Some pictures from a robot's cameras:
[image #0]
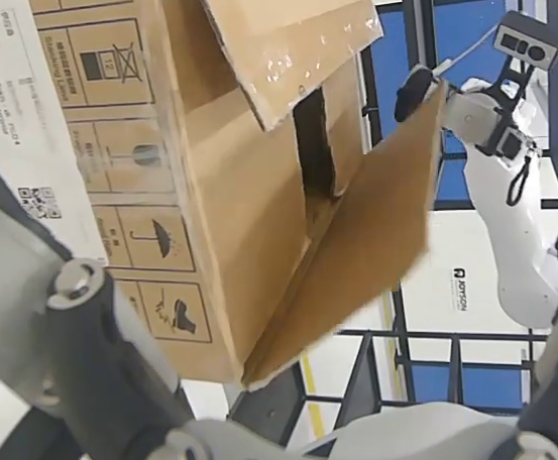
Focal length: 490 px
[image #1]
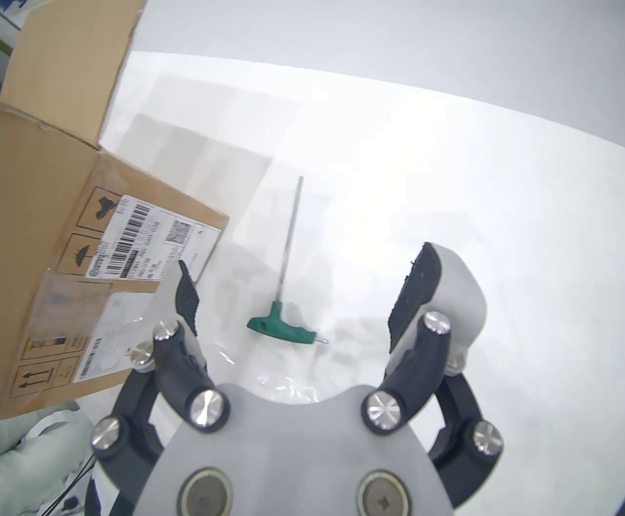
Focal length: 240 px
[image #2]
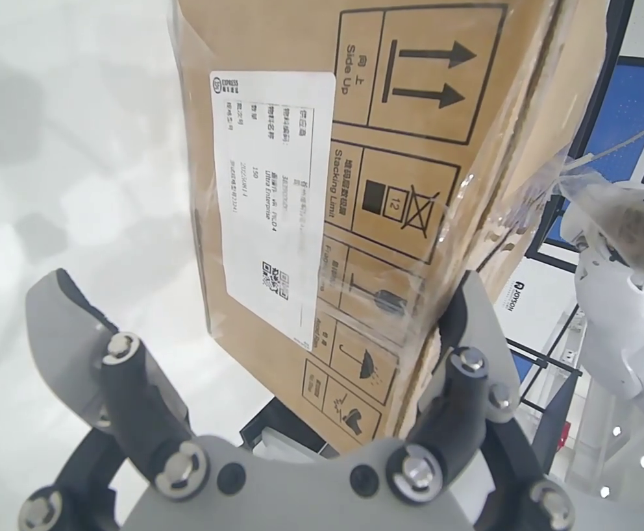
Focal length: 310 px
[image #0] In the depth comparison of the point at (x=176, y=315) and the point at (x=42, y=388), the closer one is the point at (x=42, y=388).
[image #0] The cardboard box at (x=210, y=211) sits 213 mm from the camera.
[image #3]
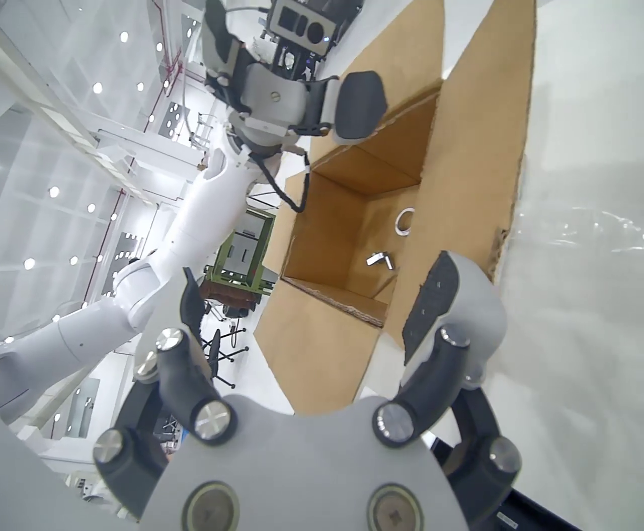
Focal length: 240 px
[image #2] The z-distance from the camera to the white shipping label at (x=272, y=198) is 134 mm.
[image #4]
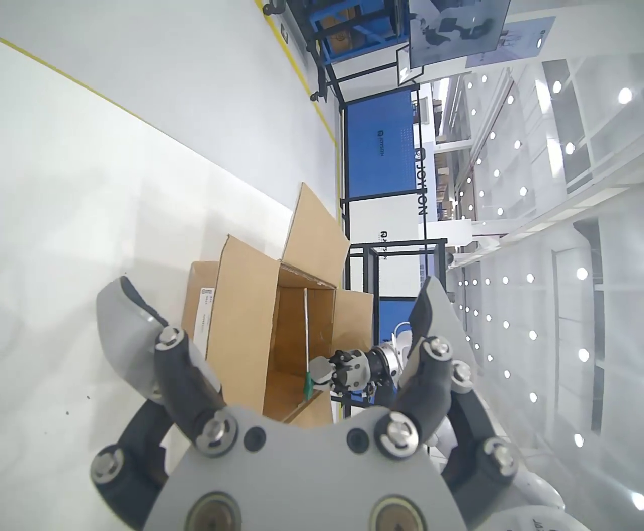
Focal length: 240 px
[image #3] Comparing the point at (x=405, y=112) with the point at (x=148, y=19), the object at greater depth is the point at (x=148, y=19).
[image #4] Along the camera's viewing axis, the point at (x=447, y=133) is 4694 mm out.
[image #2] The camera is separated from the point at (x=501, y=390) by 84 mm.
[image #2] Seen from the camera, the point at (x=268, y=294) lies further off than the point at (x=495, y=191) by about 70 mm.
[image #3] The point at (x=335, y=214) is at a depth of 541 mm.
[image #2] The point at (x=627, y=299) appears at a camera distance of 356 mm.
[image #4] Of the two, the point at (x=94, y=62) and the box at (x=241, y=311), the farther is the point at (x=94, y=62).
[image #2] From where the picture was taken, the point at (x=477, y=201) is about 88 mm away.
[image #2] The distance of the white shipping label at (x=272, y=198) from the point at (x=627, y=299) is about 437 mm.
